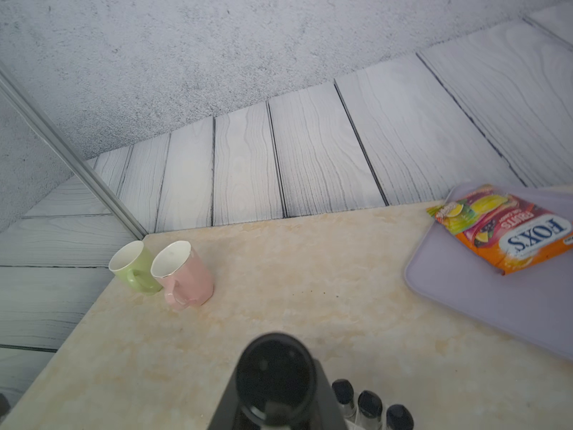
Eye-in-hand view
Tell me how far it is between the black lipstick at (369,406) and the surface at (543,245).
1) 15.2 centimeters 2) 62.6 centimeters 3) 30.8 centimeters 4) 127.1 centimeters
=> 3
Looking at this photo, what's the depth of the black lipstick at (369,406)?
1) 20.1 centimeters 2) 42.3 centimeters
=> 1
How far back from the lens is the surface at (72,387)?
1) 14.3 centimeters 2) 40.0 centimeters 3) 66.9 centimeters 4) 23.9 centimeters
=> 2
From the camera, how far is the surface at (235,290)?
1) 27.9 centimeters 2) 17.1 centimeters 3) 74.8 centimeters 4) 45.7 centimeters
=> 4
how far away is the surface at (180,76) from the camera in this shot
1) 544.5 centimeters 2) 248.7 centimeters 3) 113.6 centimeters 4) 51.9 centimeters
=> 4
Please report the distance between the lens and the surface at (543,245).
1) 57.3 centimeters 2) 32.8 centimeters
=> 2
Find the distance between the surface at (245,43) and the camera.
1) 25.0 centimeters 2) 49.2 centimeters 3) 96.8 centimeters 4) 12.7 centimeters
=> 2
